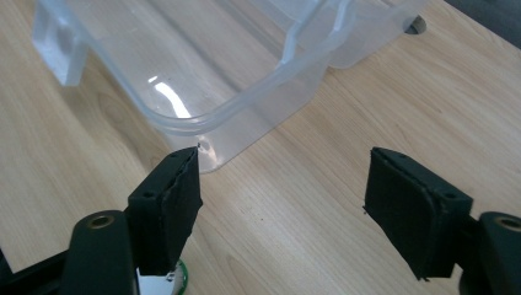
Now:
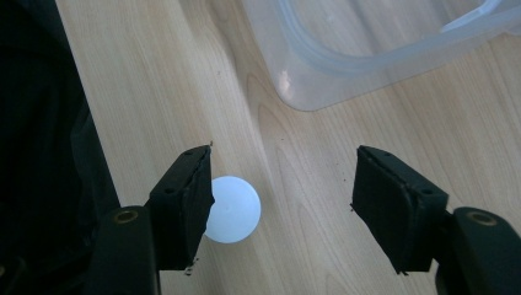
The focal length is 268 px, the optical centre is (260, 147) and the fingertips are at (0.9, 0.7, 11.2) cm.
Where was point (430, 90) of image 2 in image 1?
[306, 122]
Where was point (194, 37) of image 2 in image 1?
[96, 142]
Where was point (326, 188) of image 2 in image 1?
[248, 233]
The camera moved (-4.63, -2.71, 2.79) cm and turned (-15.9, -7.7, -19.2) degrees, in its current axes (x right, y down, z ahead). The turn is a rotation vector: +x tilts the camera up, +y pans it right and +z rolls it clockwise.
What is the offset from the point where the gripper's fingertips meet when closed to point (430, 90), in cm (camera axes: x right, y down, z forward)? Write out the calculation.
Same point in image 1: (306, 122)
Lens distortion: small
Corrected for the turn = (306, 122) rotated by (15.9, 7.7, 19.2) degrees = (367, 67)
Parallax in x = 367 - 430 = -63 px
Pixels from centre = 367 - 260 = 107 px
Depth = (focal length · move right - pixels from centre · move ahead) / parallax = (268 · (-4.63) - 107 · 2.79) / (-63) = (-1240.84 - 298.53) / (-63) = -1539.37 / (-63) = 24.4 cm
Right of the camera ≈ 15.7 cm
Down from the camera ≈ -5.2 cm
From the fingertips = (right, down, depth) - fingertips = (15.7, -5.2, 24.4) - (0.9, 0.7, 11.2) = (14.8, -5.9, 13.2) cm
Between the fingers? no
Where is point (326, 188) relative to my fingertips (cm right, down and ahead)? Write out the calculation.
Same point in image 1: (248, 233)
Lens distortion: small
Corrected for the turn = (248, 233) rotated by (15.9, 7.7, 19.2) degrees = (269, 155)
Parallax in x = 269 - 326 = -57 px
Pixels from centre = 269 - 260 = 9 px
Depth = (focal length · move right - pixels from centre · move ahead) / parallax = (268 · (-4.63) - 9 · 2.79) / (-57) = (-1240.84 - 25.11) / (-57) = -1265.95 / (-57) = 22.2 cm
Right of the camera = (x - centre x) · depth / focal length = (326 - 260) · 22.2 / 268 = 5.5 cm
Down from the camera = (y - centre y) · depth / focal length = (188 - 147) · 22.2 / 268 = 3.4 cm
From the fingertips = (right, down, depth) - fingertips = (5.5, 3.4, 22.2) - (0.9, 0.7, 11.2) = (4.6, 2.7, 11.0) cm
Between the fingers? no
